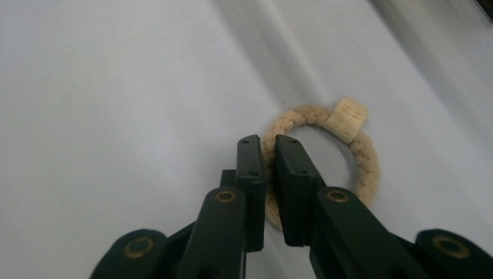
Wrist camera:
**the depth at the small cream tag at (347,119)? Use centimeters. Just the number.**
10.8

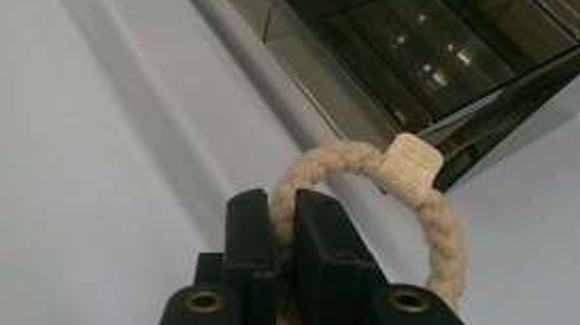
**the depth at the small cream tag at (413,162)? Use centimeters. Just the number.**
9.2

